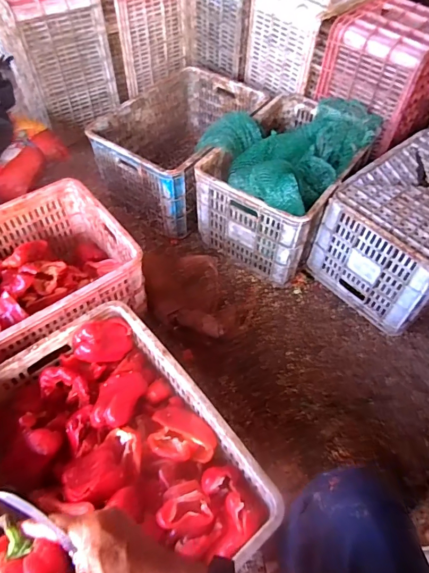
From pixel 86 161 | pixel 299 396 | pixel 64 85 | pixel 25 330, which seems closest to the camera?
pixel 25 330

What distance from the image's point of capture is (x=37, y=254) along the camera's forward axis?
3.253 ft

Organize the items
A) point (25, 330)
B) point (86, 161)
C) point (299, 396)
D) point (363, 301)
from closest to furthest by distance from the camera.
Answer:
point (25, 330) → point (299, 396) → point (363, 301) → point (86, 161)

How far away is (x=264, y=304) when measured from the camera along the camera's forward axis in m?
1.148

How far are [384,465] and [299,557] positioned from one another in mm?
584

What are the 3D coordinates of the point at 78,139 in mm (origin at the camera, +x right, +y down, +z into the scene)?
(-511, -553, 1515)

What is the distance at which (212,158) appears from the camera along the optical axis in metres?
1.112

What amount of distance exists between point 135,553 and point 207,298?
84.3cm

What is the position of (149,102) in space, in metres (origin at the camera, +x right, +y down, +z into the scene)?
(-0.218, -0.621, 1.362)

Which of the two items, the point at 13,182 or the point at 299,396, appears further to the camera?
the point at 13,182

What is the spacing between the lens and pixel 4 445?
70.1 centimetres

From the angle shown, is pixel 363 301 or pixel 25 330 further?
pixel 363 301

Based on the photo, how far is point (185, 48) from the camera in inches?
61.65

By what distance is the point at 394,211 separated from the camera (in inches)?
39.61

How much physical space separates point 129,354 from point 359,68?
1045 mm

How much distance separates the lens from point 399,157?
1154 mm

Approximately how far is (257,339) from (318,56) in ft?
3.013

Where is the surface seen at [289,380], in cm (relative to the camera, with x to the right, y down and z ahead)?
(19.3, 24.2, 103.2)

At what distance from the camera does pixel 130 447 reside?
0.688 meters

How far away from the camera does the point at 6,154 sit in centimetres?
117.6

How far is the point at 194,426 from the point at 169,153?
1114 mm

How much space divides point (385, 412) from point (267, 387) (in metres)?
0.298
